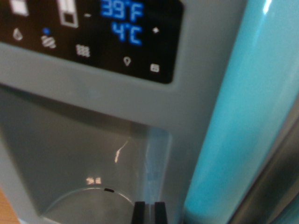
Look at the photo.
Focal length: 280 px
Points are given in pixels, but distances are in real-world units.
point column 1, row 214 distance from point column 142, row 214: 411mm
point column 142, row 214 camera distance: 128mm
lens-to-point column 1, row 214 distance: 450mm
